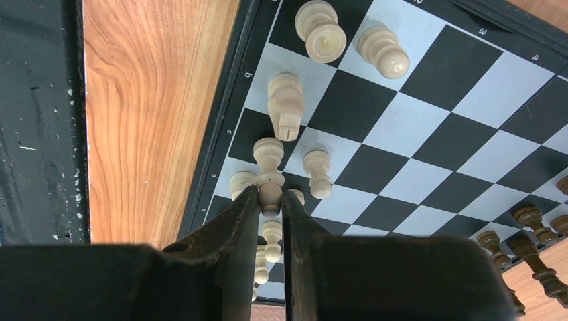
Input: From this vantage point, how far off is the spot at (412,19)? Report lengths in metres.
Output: 0.123 m
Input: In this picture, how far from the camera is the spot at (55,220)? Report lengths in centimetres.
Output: 23.5 cm
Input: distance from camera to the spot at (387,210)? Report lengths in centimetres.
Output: 21.1 cm
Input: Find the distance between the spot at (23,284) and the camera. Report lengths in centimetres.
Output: 3.1 cm
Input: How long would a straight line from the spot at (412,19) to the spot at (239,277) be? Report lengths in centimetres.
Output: 12.4 cm
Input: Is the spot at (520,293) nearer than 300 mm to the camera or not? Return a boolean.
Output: false
